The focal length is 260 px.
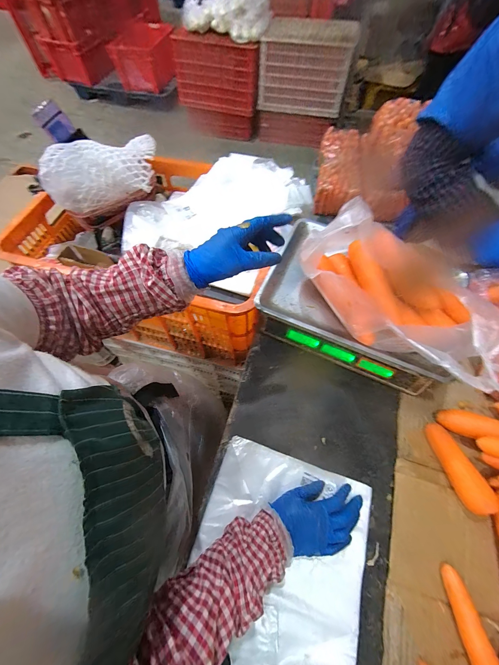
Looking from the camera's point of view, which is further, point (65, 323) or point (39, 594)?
point (65, 323)

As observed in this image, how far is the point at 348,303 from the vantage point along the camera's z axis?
410 mm

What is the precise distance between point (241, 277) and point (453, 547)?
0.580 meters

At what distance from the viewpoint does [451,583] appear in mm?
346

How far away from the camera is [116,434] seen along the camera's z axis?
20.8cm

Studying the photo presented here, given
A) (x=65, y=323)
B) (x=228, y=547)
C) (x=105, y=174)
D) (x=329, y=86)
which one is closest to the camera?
(x=65, y=323)

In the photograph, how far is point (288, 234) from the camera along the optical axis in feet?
1.845

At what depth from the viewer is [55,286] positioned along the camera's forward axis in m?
0.293

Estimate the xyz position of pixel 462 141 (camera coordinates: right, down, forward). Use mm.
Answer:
(396, -356, 505)

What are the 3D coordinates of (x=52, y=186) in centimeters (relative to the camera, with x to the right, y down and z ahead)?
(-38.7, -28.6, 50.4)

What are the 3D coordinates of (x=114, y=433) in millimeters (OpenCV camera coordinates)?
(-111, 82, 207)

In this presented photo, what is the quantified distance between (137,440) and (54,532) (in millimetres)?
80

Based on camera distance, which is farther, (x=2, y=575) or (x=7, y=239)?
(x=7, y=239)

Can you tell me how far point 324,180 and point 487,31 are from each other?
1.383m

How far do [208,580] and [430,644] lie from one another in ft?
0.997

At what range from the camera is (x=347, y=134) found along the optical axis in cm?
182.9

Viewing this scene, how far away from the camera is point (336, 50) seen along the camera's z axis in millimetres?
1941

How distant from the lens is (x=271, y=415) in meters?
0.478

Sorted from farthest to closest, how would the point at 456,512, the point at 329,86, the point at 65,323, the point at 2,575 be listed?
the point at 329,86 → the point at 456,512 → the point at 65,323 → the point at 2,575

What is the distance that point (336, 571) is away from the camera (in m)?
0.368

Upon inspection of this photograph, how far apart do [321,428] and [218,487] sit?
0.661ft

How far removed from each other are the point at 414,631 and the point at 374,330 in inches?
15.84

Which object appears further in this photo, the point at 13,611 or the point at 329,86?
the point at 329,86
